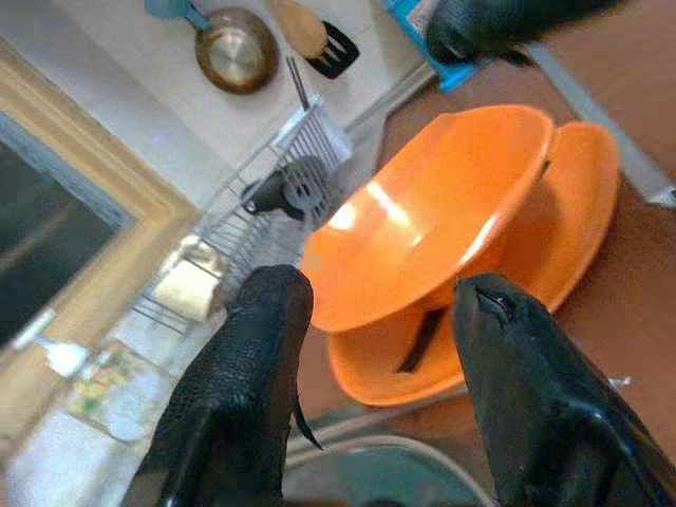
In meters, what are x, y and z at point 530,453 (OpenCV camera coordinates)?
(0.029, 0.030, 0.064)

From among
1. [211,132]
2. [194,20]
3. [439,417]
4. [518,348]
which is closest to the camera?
[518,348]

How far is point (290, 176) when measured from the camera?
561mm

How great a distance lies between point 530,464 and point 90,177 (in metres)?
0.748

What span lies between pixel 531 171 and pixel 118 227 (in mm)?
648

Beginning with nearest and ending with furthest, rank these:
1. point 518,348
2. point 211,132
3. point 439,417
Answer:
1. point 518,348
2. point 439,417
3. point 211,132

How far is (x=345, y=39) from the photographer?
2.242 ft

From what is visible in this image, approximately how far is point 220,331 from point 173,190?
721mm

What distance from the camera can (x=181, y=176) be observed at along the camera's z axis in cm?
74.2

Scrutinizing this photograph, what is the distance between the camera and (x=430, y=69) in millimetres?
668

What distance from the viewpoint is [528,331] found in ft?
0.235

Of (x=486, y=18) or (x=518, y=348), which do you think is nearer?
(x=518, y=348)

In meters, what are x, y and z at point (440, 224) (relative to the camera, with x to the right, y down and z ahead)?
(0.078, -0.026, 0.332)

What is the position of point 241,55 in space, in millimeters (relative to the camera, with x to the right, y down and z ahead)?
(-159, -323, 670)

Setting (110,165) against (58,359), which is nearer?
(58,359)

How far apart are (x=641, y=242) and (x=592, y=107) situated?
15.4 centimetres

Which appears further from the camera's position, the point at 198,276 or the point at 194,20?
the point at 194,20

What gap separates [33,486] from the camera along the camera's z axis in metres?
0.413

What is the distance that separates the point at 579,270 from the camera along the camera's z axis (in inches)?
8.22

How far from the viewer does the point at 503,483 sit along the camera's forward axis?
0.074 meters

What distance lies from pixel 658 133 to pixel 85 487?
581 millimetres

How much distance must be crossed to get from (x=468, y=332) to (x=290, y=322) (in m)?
0.040

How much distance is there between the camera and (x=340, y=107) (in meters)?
0.782
